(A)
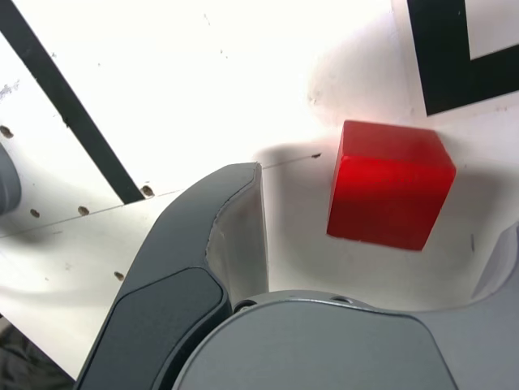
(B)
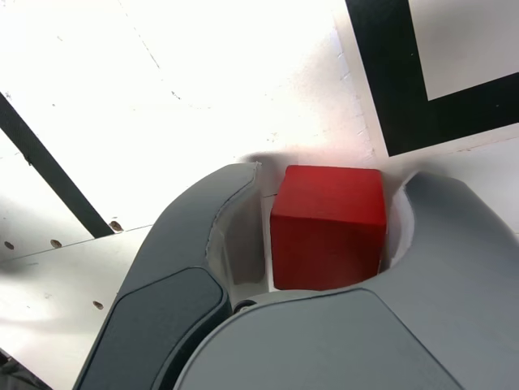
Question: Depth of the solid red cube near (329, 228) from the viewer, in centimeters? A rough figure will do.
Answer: About 11 cm.

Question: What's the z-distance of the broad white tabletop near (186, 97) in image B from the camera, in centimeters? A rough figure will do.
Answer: Close to 14 cm.

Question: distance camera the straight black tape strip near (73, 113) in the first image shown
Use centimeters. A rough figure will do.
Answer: 19 cm from the camera.

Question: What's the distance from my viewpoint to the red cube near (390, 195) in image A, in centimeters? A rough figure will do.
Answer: Close to 12 cm.

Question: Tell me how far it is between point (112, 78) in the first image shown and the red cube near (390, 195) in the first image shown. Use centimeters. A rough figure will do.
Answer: Approximately 15 cm.

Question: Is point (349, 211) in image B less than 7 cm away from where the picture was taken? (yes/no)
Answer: No

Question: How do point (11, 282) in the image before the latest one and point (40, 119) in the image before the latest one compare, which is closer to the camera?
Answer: Point (40, 119) in the image before the latest one is closer to the camera.

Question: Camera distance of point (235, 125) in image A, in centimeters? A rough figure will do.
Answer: About 16 cm.

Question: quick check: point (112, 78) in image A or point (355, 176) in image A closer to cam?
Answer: Point (355, 176) in image A, by the look of it.

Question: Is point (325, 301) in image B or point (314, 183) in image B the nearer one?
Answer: That would be point (325, 301) in image B.

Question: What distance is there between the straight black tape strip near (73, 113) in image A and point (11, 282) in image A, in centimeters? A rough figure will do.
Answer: The distance is about 24 cm.

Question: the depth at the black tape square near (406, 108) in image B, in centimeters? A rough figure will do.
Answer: Looks like 12 cm.

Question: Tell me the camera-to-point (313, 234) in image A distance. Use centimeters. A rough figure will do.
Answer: 19 cm from the camera.

